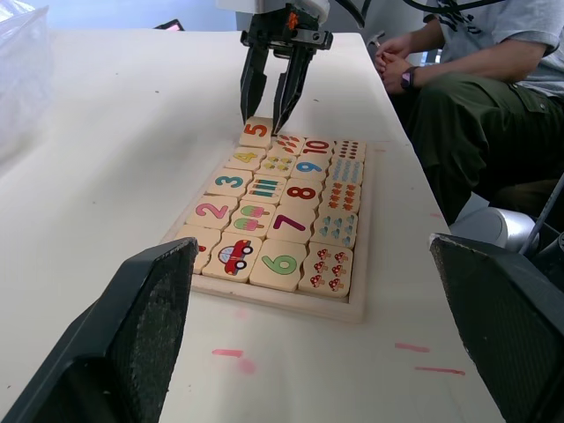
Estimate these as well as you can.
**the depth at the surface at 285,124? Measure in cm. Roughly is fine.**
Looks like 37 cm.

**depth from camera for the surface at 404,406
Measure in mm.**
Somewhere near 149 mm.

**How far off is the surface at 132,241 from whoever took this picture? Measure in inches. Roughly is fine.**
About 9 in.

